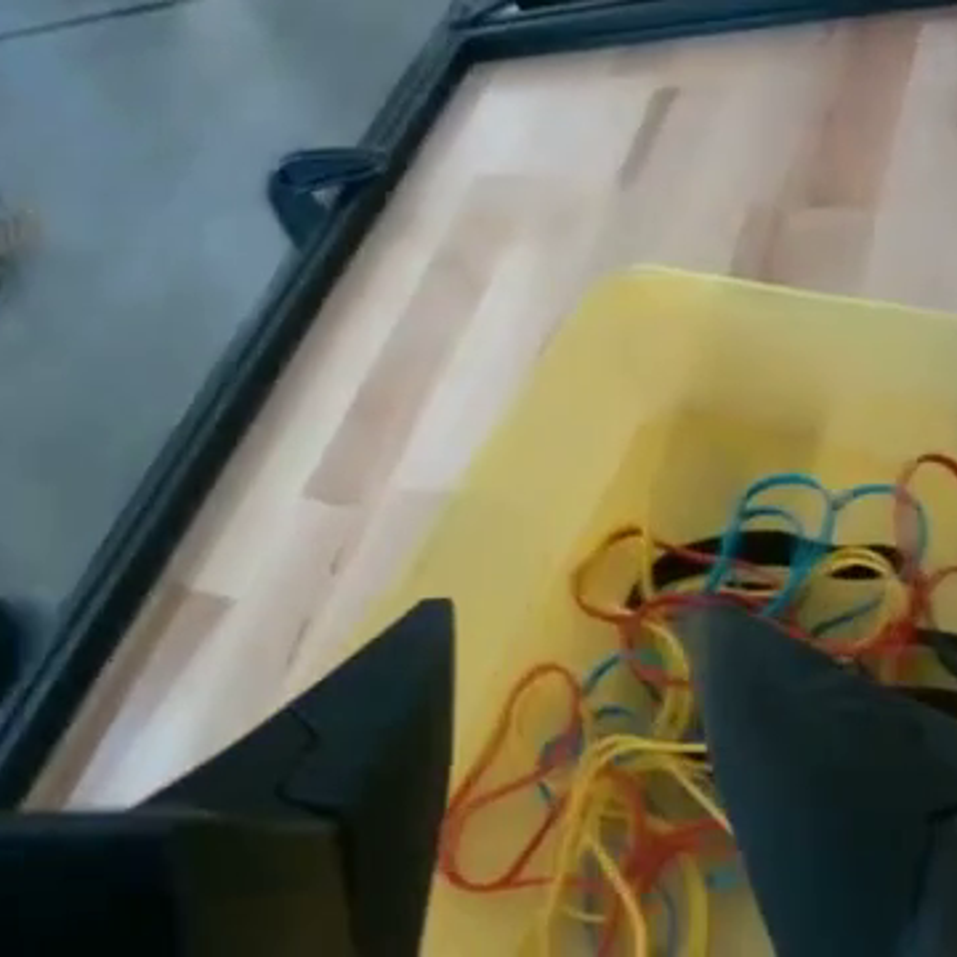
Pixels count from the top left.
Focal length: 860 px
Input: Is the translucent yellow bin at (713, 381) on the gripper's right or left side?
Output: In the photo, the translucent yellow bin at (713, 381) is found to the right of the gripper.
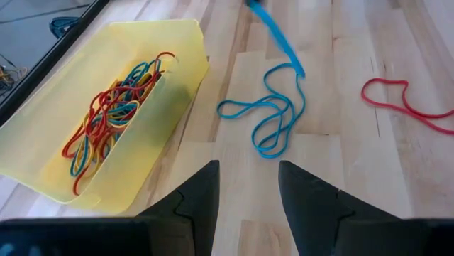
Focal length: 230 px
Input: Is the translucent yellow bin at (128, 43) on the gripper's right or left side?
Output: In the photo, the translucent yellow bin at (128, 43) is found to the left of the gripper.
